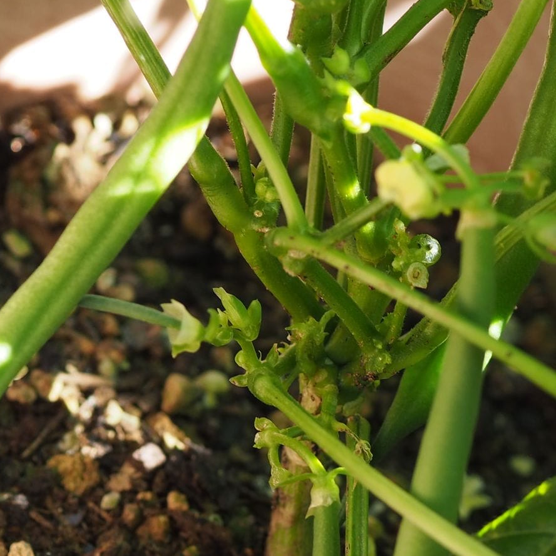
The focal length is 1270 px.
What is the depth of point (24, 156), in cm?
32.2
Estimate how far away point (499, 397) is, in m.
0.304
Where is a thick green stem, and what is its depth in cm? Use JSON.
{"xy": [340, 304], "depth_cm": 19.0}
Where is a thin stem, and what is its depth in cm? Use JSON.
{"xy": [267, 154], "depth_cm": 17.3}
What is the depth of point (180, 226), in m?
0.326
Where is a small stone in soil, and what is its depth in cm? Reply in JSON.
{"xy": [75, 472], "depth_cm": 25.2}
